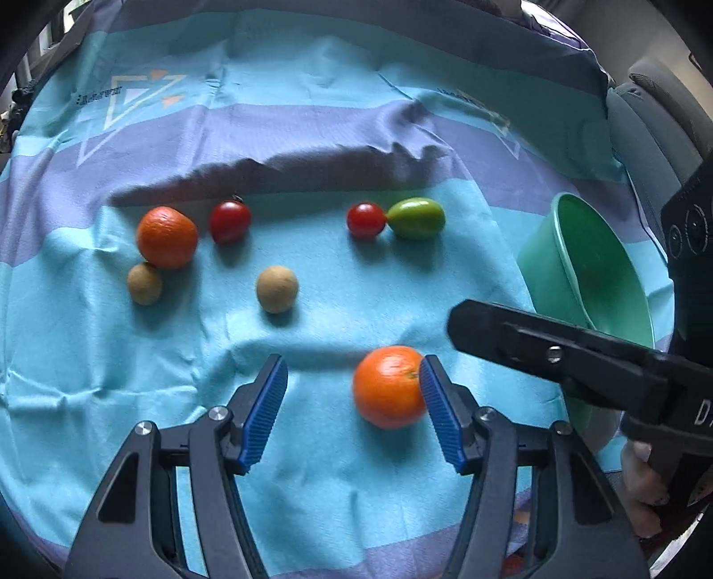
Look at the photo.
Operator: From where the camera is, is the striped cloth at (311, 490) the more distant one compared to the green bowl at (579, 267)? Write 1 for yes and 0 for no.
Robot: 0
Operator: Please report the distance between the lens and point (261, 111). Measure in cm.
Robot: about 23.0 cm
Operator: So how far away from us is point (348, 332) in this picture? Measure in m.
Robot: about 0.165 m
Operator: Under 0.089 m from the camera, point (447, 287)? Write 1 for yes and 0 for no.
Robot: 0
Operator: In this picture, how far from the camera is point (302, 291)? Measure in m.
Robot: about 0.172 m
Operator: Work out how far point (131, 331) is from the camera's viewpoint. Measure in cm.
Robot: about 12.4 cm
